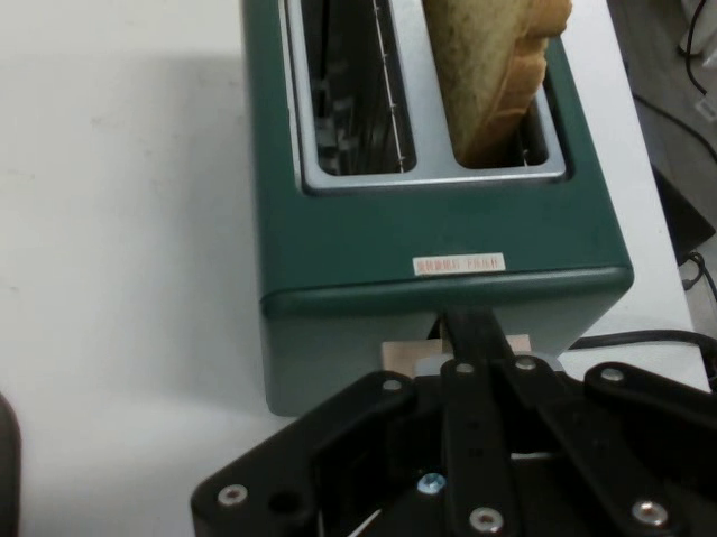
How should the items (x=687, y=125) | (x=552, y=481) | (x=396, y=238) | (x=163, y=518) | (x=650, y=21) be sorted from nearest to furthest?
(x=552, y=481) < (x=396, y=238) < (x=163, y=518) < (x=687, y=125) < (x=650, y=21)

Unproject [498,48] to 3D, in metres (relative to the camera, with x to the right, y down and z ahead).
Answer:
(0.050, -0.078, 0.242)

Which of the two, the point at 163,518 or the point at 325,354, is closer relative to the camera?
the point at 325,354

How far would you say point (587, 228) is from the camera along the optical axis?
229mm

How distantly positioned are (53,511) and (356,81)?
0.826ft

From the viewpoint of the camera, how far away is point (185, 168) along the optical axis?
409mm

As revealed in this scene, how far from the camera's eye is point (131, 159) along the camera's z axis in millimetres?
409

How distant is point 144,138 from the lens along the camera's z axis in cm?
41.6

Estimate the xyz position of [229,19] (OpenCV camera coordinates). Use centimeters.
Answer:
(-8.8, -17.0, 46.5)

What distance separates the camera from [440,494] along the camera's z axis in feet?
0.361

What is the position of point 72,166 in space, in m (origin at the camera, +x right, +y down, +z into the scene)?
(-0.168, -0.060, 0.403)

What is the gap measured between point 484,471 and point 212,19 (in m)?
0.427

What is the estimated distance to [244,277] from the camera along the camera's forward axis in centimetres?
38.1

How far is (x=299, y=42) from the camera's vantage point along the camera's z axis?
0.255 m

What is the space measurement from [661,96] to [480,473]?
1226mm

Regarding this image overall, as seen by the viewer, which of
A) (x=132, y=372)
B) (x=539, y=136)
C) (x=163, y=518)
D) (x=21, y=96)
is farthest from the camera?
(x=21, y=96)

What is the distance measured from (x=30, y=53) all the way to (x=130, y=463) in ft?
0.899

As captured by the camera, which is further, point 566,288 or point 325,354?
point 325,354

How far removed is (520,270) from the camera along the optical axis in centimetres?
21.9

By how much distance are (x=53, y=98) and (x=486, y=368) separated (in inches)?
14.69

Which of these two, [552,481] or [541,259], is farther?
[541,259]

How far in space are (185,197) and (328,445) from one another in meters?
0.302

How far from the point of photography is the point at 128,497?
12.80 inches
